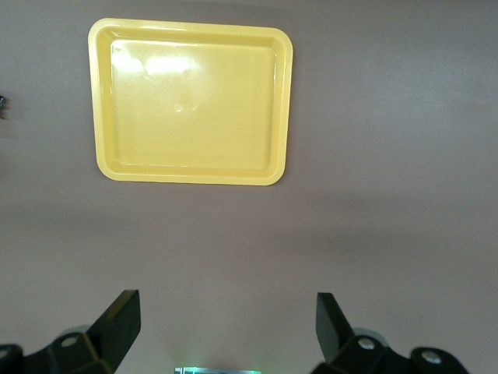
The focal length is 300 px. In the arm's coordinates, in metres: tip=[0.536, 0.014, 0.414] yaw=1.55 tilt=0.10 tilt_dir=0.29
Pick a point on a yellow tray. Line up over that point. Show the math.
Yellow tray: pixel (191, 101)
Going straight down, the gripper lands at: (236, 176)
Gap right in the image ≈ -0.079 m
Gap up in the image ≈ 0.134 m
Image right, in the arm's axes = (cos(yaw), sin(yaw)) = (cos(1.55), sin(1.55)) = (0.021, 1.000)
Image up, in the arm's axes = (-sin(yaw), cos(yaw)) = (-1.000, 0.021)
Move = gap right · image right + gap up · image up = -0.079 · (0.021, 1.000) + 0.134 · (-1.000, 0.021) = (-0.136, -0.076) m
New position = tip + move = (0.536, 0.014) + (-0.136, -0.076) = (0.400, -0.062) m
Distance to move = √((-0.136)² + (-0.076)²) = 0.156 m
Lined up before moving (within 0.02 m)? 0.156 ≥ 0.02, so no
